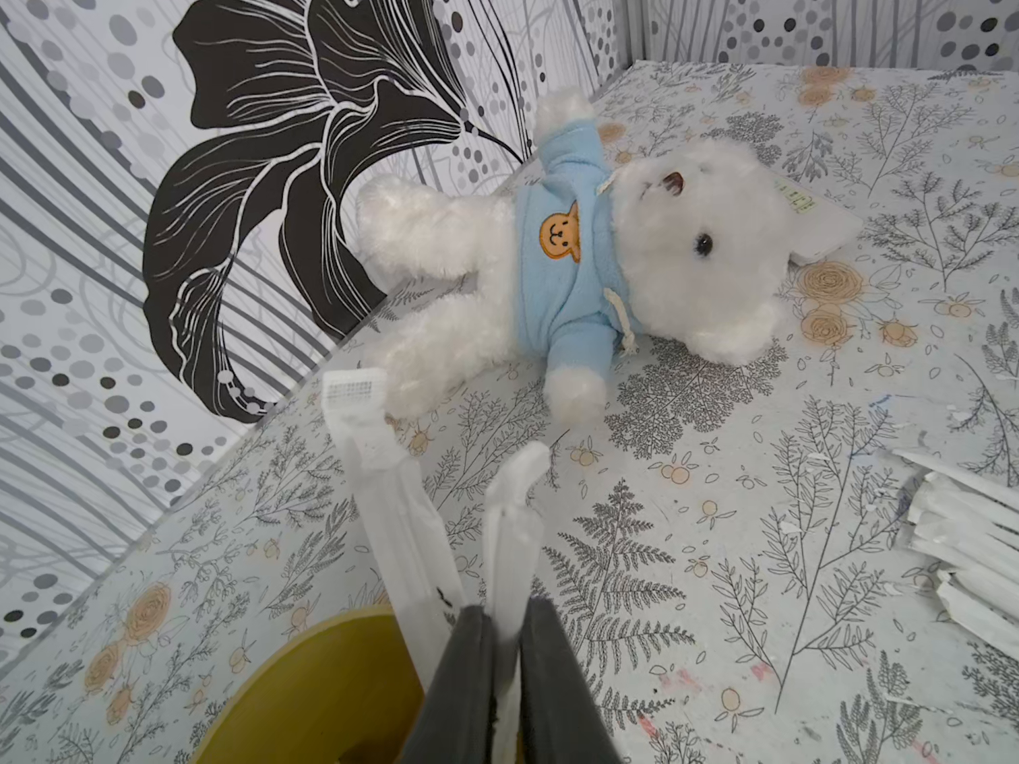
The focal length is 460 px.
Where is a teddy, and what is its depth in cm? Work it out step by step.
Position in the image: (606, 257)
Edge pixels: (403, 319), (773, 182)
Size in pixels = sqrt((773 - 403)**2 + (319 - 182)**2) = 395 px
True size ~ 26.2 cm
Depth = focal length * true size / size in pixels = 460 * 26.2 / 395 = 30.5 cm
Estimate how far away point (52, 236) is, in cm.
31.9
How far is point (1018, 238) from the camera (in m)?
0.308
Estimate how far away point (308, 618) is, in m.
0.310
